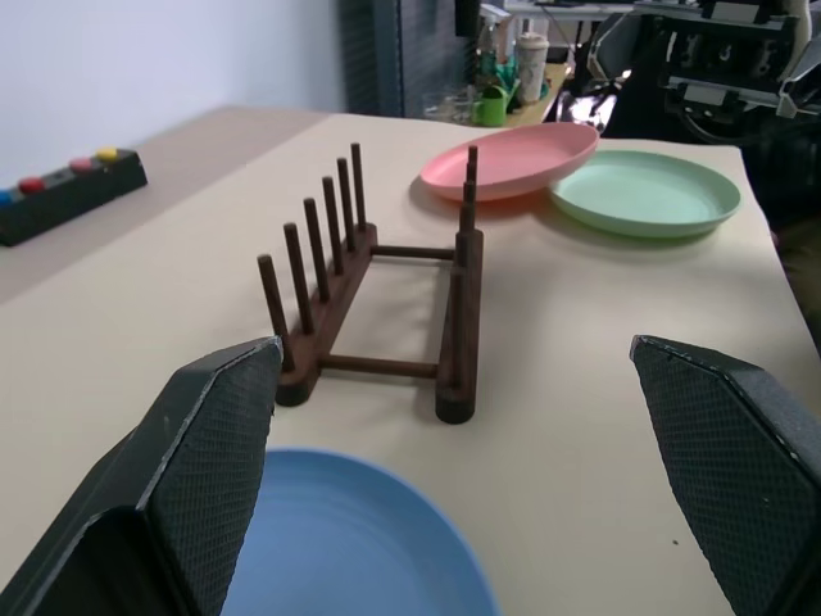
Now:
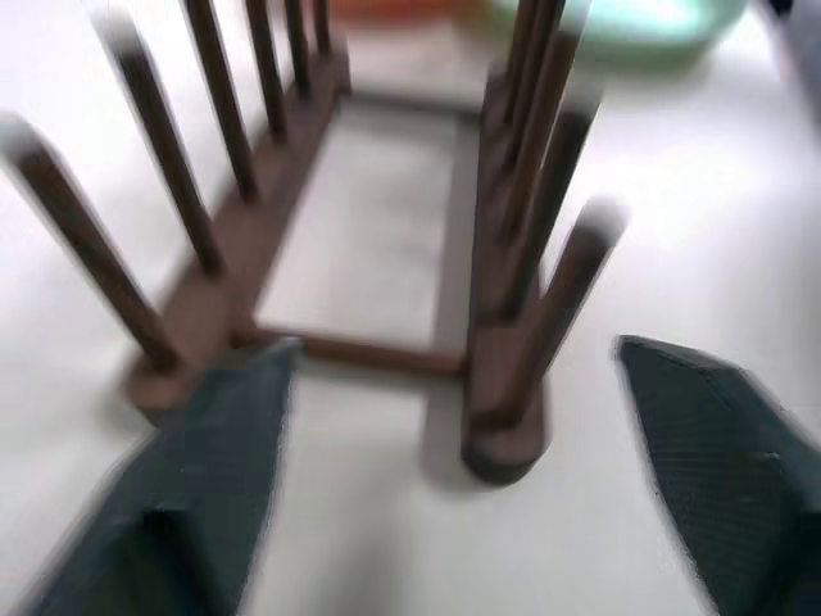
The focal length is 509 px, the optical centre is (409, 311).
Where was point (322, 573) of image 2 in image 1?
[432, 455]
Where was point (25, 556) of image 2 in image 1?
[301, 433]
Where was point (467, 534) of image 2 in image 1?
[506, 452]
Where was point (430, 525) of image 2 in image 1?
[487, 446]
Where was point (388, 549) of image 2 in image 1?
[465, 452]
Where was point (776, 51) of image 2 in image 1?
[761, 237]
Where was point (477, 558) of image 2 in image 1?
[509, 462]
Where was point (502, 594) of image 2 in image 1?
[520, 476]
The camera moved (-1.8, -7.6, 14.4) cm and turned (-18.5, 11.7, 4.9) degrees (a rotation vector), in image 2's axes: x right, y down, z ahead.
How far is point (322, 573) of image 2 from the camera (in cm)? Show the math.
Same point in image 1: (432, 455)
Lens distortion: small
With the camera's turn undone = (432, 455) rotated by (18.5, -11.7, -4.9) degrees = (333, 289)
Shift in y = 289 - 573 = -284 px
Pixels from centre = 289 - 311 = -22 px
Depth = (focal length * move down - pixels from centre * move ahead) / shift = (509 * (-7.6) - (-22) * 14.4) / (-284) = (-3868.4 - (-316.8)) / (-284) = -3551.6 / (-284) = 12.5 cm
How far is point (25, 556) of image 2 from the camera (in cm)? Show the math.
Same point in image 1: (301, 433)
Lens distortion: small
With the camera's turn undone = (301, 433) rotated by (18.5, -11.7, -4.9) degrees = (194, 282)
Shift in y = 282 - 556 = -274 px
Pixels from centre = 282 - 311 = -29 px
Depth = (focal length * move down - pixels from centre * move ahead) / shift = (509 * (-7.6) - (-29) * 14.4) / (-274) = (-3868.4 - (-417.6)) / (-274) = -3450.8 / (-274) = 12.6 cm
